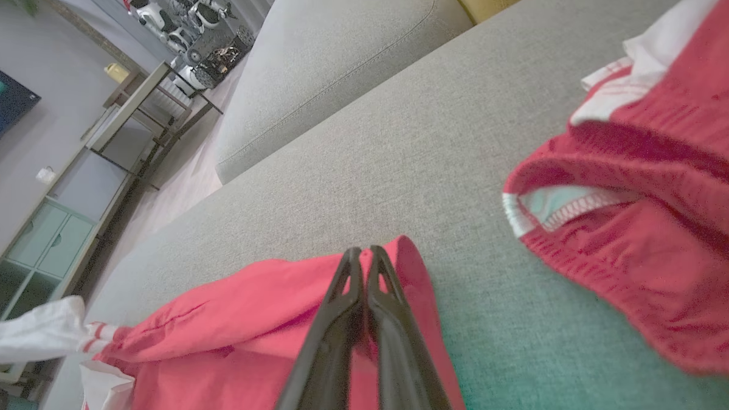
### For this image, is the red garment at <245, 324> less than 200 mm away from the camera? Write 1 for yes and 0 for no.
1

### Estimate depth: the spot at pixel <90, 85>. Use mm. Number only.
2572

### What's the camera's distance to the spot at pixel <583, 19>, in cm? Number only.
21.1

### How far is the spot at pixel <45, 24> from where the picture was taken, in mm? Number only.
2442

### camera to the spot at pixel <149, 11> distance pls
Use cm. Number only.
290.8

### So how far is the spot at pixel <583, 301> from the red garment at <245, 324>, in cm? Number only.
15.9

